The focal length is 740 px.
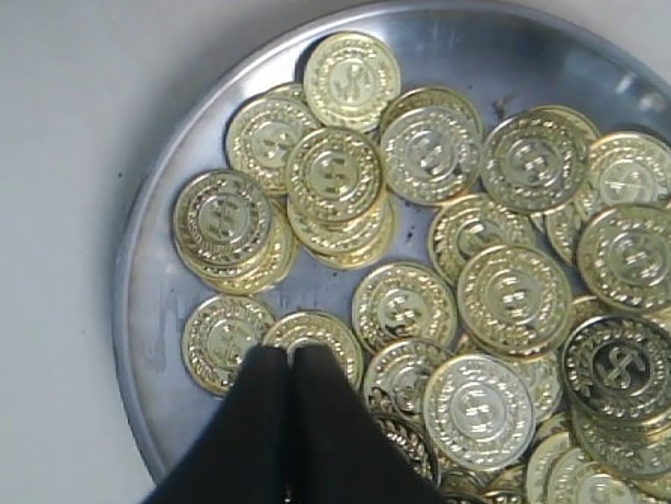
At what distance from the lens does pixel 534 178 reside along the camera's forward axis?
9.68 inches

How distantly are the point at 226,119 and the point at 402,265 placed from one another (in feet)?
0.256

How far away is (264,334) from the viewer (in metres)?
0.247

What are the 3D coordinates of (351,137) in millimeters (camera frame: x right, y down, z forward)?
(5, -39, 250)

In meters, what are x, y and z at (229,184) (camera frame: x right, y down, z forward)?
(-0.036, -0.023, 0.249)

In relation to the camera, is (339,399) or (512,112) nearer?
(339,399)

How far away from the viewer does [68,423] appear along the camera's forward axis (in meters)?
0.251

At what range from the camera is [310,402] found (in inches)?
3.82

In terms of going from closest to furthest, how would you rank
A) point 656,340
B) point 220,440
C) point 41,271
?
1. point 220,440
2. point 656,340
3. point 41,271

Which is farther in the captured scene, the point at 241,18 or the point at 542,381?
the point at 241,18

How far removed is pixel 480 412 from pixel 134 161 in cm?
14.4

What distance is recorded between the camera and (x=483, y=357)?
0.787 ft

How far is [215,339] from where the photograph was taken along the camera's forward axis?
0.246 metres

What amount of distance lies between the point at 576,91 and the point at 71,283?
184 mm

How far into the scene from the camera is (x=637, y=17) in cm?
25.7

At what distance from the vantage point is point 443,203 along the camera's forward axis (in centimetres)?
24.9

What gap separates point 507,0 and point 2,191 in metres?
0.193

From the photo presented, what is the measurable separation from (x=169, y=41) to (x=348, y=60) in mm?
69

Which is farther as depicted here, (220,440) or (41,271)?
(41,271)

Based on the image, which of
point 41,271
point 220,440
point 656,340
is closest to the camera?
point 220,440

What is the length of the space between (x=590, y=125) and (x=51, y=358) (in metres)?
0.197

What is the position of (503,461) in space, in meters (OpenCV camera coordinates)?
(0.050, 0.063, 0.235)

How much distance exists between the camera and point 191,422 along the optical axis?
9.58 inches
